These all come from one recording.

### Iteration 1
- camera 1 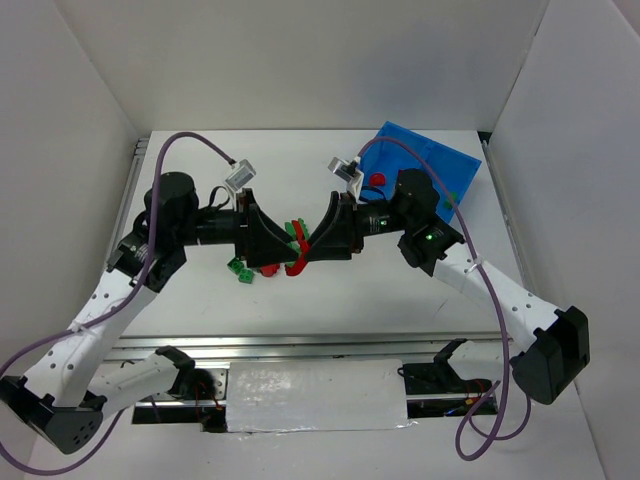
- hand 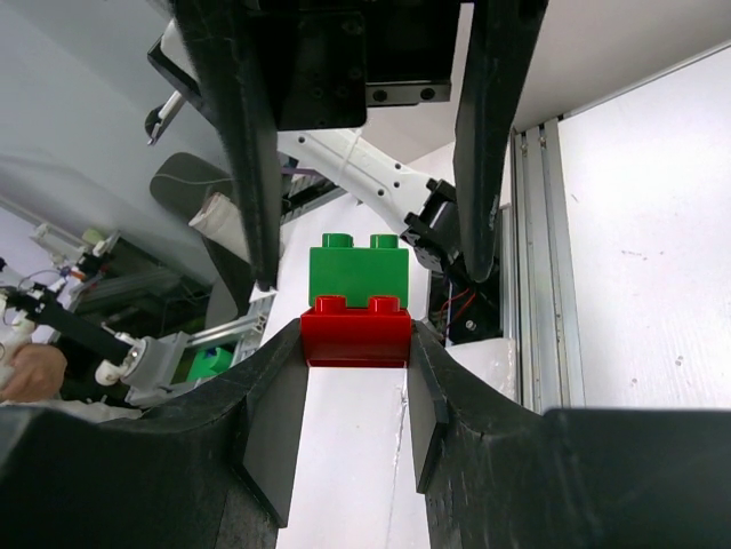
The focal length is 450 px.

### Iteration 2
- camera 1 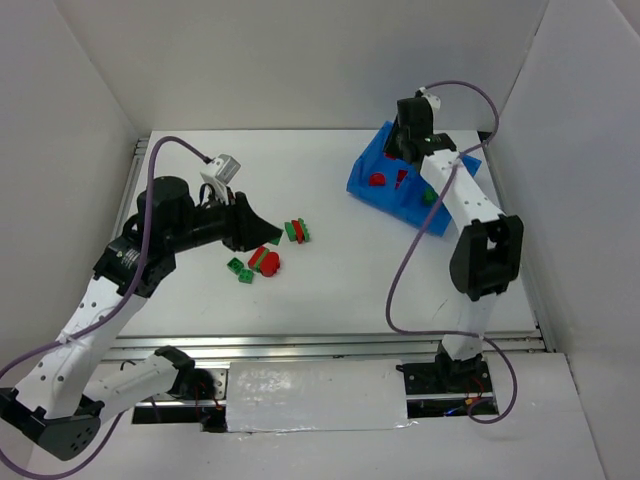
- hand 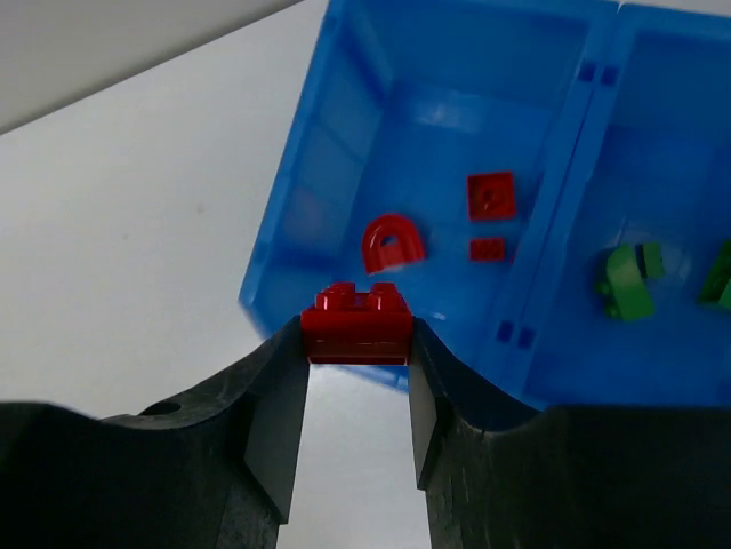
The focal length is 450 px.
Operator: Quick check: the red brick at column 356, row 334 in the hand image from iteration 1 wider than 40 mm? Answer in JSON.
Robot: {"answer": false}
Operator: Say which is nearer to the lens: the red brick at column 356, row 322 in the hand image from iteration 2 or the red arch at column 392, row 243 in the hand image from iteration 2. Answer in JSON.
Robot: {"answer": "red brick"}
